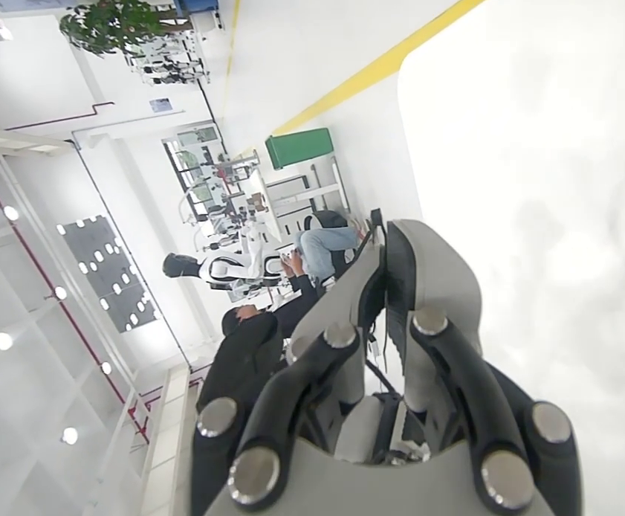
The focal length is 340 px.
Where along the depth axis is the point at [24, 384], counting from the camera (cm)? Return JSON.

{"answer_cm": 516}

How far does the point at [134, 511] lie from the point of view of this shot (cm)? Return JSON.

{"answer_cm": 543}

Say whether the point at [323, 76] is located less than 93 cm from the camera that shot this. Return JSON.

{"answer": false}

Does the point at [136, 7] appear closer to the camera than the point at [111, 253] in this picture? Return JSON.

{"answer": true}

